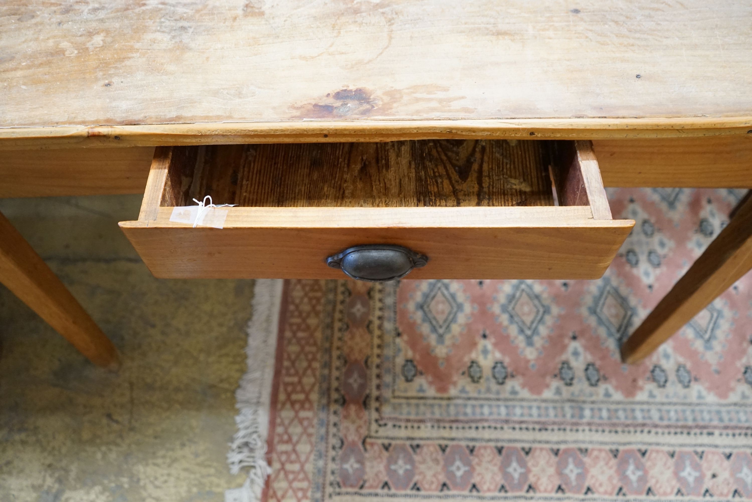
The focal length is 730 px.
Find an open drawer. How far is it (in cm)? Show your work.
Pixel: (380, 211)
Opposite edges: (120, 223), (632, 223)
Size in pixels = 632 - 120 = 512 px
True size ≈ 52.1 cm
Depth = focal length × true size / size in pixels = 730 × 52.1 / 512 = 74.3 cm
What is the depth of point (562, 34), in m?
0.770
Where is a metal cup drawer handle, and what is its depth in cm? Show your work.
Pixel: (377, 262)
Opposite edges: (326, 262), (427, 261)
Size in pixels = √((427 - 326)² + (262 - 261)²) = 101 px
True size ≈ 9.8 cm
Depth = focal length × true size / size in pixels = 730 × 9.8 / 101 = 70.8 cm
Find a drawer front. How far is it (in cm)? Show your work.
Pixel: (398, 227)
Opposite edges: (124, 230), (632, 227)
Size in pixels = √((632 - 124)² + (230 - 227)²) = 508 px
True size ≈ 48.9 cm
Depth = focal length × true size / size in pixels = 730 × 48.9 / 508 = 70.3 cm
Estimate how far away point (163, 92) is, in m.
0.749
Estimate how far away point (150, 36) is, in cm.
79.0
